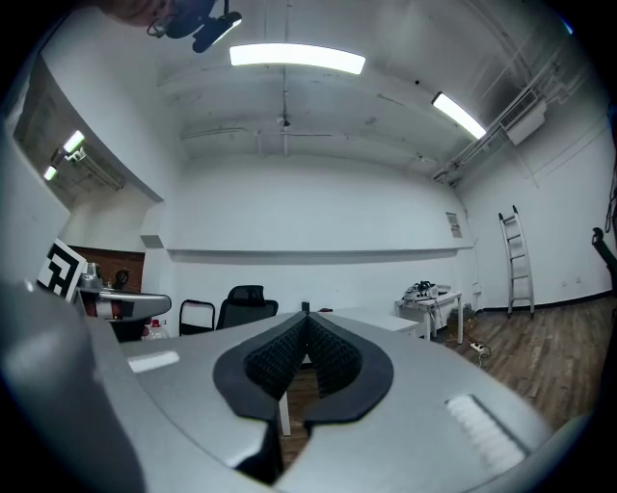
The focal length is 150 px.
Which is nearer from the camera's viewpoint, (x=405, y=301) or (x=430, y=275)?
(x=405, y=301)

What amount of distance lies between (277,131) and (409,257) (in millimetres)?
5915

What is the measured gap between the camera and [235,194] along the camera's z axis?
404.4cm

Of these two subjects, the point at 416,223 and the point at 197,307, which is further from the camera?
the point at 416,223

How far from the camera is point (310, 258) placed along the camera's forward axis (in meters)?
4.09

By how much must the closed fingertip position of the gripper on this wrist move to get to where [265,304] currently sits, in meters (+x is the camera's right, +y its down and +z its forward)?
(-0.701, 0.961, 2.189)

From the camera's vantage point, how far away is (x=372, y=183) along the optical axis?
15.754ft

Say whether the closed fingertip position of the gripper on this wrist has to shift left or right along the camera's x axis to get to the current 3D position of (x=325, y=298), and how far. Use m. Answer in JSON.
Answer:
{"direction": "right", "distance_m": 0.460}

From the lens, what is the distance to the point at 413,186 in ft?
16.81

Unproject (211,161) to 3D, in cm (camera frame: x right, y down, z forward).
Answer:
(-338.5, -288.1, 424.6)

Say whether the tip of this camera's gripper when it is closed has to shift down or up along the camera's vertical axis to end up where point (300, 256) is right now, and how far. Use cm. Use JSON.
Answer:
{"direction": "down", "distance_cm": 31.0}

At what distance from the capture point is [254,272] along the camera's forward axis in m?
3.78

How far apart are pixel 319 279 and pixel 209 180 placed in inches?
182.07

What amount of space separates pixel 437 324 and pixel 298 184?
18.531 ft

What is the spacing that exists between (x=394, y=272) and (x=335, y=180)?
11.670 feet

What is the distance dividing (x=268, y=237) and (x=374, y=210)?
133.55 inches

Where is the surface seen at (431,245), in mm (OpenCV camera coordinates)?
(4513, 58, 4530)

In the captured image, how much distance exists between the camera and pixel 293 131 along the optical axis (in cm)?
380.3

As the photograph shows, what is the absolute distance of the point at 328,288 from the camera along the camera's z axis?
3.92 m

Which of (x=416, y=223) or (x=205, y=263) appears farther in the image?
(x=416, y=223)

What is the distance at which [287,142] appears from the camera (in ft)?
13.94

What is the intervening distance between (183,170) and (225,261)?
3.75 m

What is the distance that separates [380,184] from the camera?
4.84m

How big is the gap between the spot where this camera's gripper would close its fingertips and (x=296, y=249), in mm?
3765

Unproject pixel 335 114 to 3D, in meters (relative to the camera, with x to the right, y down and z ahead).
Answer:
(0.839, -3.961, 3.634)
